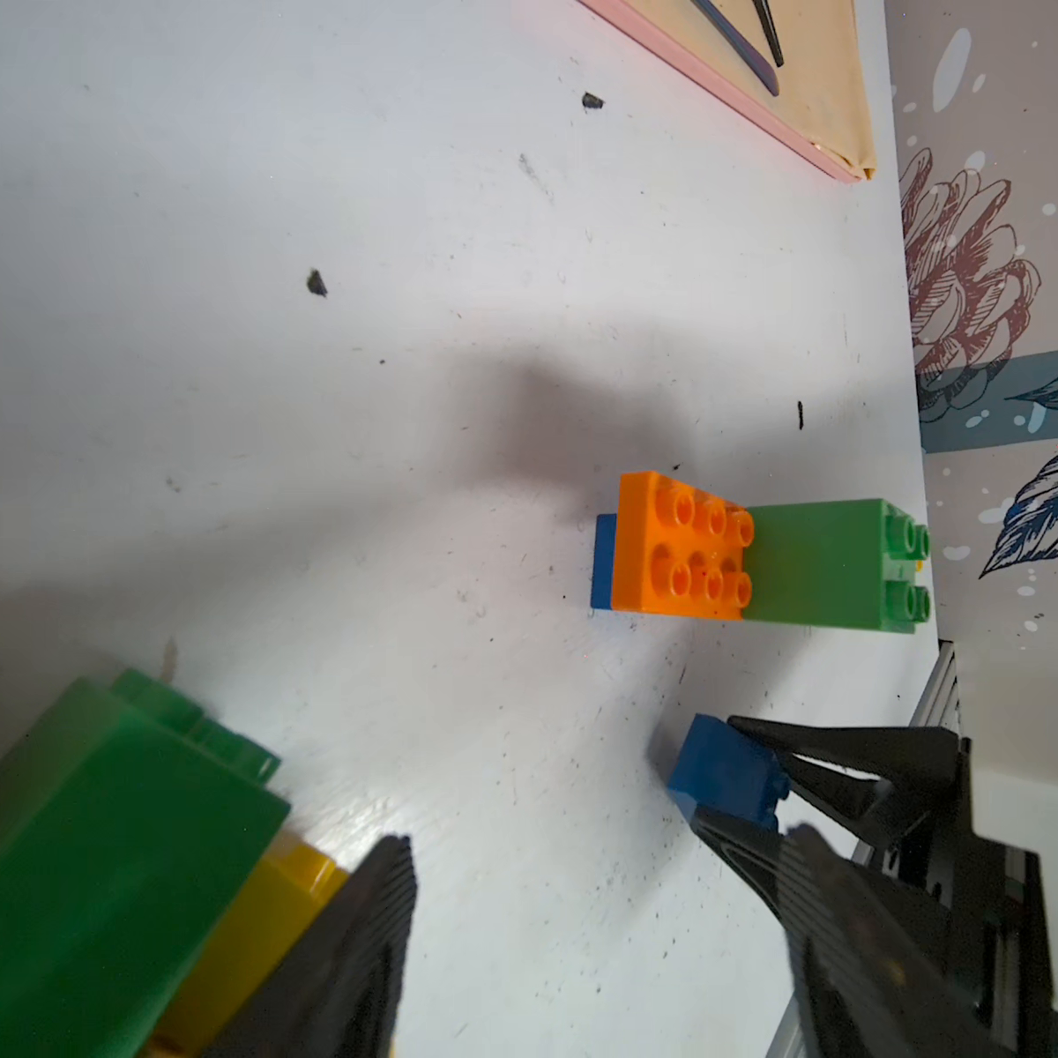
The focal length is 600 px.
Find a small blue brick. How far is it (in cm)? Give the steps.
Location: (727, 773)
Endpoints: (677, 759), (780, 799)
Size in pixels = √((780 - 677)² + (799 - 759)²) = 110 px
Physical size ≈ 4.1 cm
Depth = focal length × physical size / size in pixels = 600 × 4.1 / 110 = 22.4 cm
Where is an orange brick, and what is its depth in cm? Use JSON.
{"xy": [686, 534], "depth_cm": 15.0}
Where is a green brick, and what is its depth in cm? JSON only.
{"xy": [833, 556], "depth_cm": 15.6}
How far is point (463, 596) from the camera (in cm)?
16.8
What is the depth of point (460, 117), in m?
0.173
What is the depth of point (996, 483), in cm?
65.8
